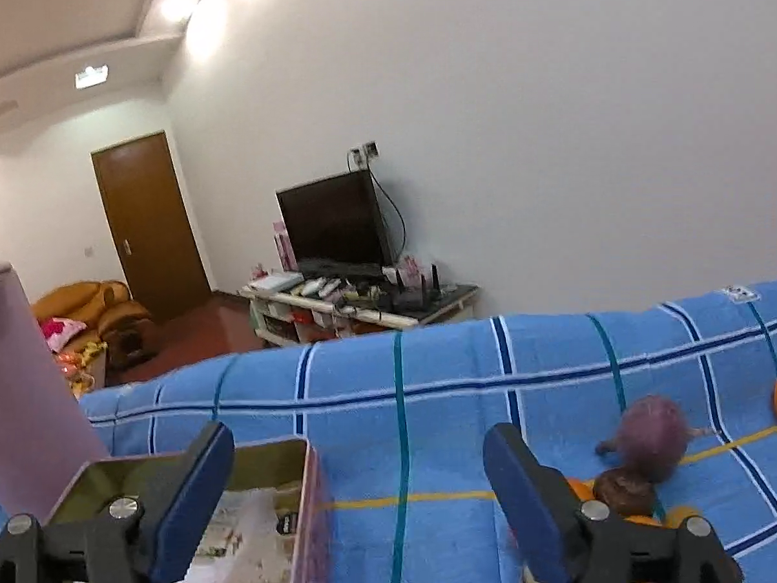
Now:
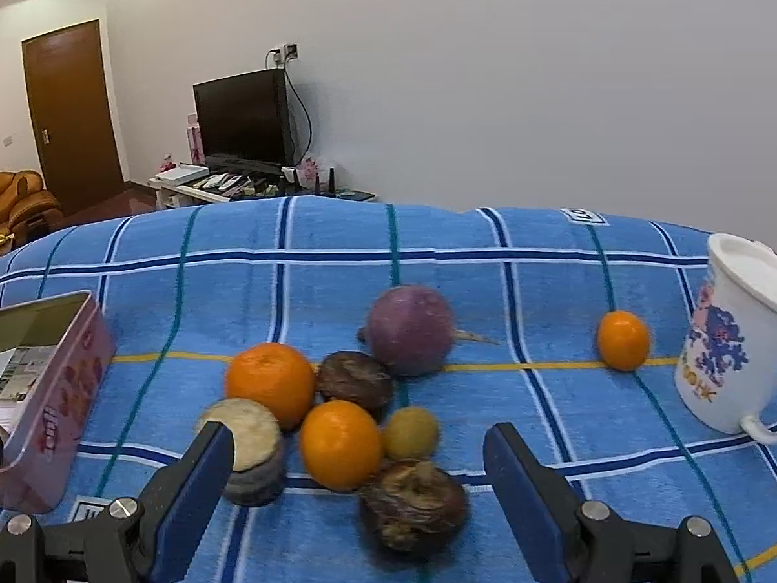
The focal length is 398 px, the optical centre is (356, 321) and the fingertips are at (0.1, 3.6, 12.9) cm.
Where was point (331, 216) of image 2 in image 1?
[549, 337]
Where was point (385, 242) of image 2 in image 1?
[603, 355]
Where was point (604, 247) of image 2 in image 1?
[763, 320]
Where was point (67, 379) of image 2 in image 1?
[314, 542]
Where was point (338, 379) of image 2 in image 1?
[618, 498]
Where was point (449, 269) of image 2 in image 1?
[662, 372]
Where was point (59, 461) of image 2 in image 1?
out of view
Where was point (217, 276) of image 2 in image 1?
[446, 410]
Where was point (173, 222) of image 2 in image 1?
[371, 353]
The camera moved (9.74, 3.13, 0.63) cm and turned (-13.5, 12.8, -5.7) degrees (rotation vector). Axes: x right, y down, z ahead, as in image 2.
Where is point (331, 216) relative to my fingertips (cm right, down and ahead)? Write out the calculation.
Match in image 1: (549, 337)
Lens distortion: too large to triangulate
Depth: about 27.9 cm
Right of the camera: about -1.9 cm
Down from the camera: about -7.6 cm
Offset = (right, down, depth) - fingertips = (-1.9, -7.6, 27.9) - (0.1, 3.6, 12.9) = (-2.0, -11.2, 15.0) cm
If I closed now, would that point be between the fingertips? no
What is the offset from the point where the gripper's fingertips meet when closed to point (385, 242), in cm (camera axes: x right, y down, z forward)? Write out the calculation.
Match in image 1: (603, 355)
Lens distortion: too large to triangulate
Depth: about 26.8 cm
Right of the camera: about 2.0 cm
Down from the camera: about -5.5 cm
Offset = (right, down, depth) - fingertips = (2.0, -5.5, 26.8) - (0.1, 3.6, 12.9) = (1.9, -9.1, 13.9) cm
If I closed now, would that point be between the fingertips? no
